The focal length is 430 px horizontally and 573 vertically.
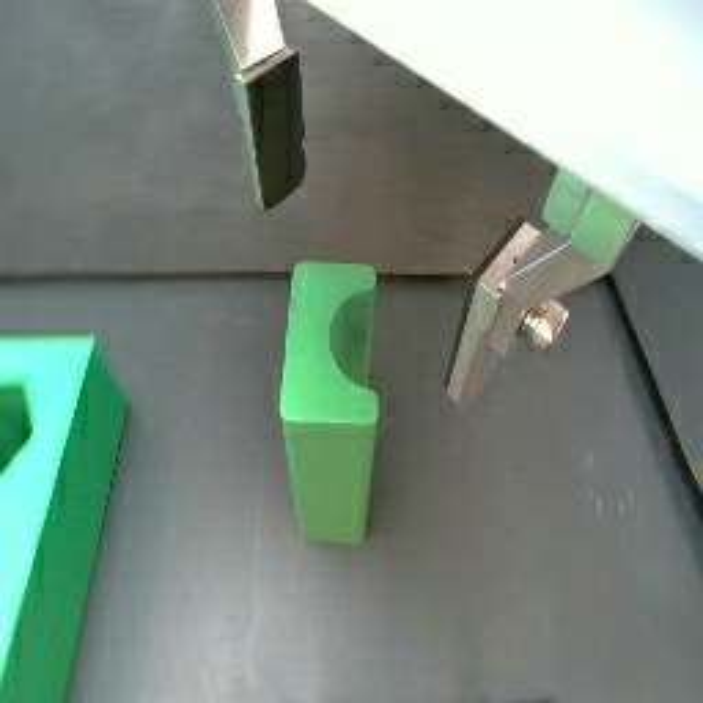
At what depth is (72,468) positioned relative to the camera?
208 millimetres

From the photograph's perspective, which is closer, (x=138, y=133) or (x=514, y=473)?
(x=514, y=473)

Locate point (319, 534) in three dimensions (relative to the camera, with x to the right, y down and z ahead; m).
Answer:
(-0.012, 0.072, 0.225)

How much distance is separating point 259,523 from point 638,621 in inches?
7.90

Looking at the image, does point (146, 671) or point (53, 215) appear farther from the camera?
point (53, 215)

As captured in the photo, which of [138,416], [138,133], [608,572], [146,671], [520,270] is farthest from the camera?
[138,133]

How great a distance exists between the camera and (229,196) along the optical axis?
11.82 inches

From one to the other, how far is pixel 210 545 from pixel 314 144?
20.4 cm

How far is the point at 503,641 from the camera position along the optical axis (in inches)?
8.34

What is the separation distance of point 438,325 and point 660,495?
15.1 cm

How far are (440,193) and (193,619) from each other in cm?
25.0

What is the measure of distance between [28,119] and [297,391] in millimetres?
270

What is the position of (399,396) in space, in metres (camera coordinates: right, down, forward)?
(0.036, 0.022, 0.274)

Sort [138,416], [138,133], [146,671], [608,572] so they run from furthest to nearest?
[138,133], [138,416], [608,572], [146,671]

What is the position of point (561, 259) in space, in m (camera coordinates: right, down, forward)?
(0.050, -0.016, 0.097)

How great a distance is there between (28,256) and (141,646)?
8.92 inches

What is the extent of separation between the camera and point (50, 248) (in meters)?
0.305

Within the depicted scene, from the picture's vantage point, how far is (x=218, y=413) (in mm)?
267

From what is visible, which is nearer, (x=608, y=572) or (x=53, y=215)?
(x=608, y=572)

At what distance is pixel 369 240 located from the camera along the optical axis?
307 mm

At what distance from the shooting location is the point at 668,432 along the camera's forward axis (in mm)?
264

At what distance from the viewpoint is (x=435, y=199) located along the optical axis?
0.302 metres

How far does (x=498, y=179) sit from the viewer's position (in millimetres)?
300
